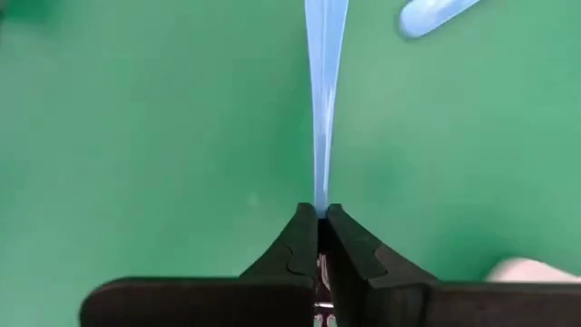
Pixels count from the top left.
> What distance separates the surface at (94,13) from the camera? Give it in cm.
That's 15.1 cm.
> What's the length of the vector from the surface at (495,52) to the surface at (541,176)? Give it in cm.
7.1 cm or so.
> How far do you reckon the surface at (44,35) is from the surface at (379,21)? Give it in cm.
It's about 17.5 cm.
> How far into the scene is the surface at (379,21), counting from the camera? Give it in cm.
It's roughly 14.7 cm from the lens.
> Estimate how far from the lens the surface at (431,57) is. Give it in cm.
The depth is 14.9 cm.
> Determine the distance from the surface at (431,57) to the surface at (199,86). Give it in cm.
It's about 12.1 cm.
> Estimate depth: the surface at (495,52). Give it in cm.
It's roughly 14.7 cm from the lens.
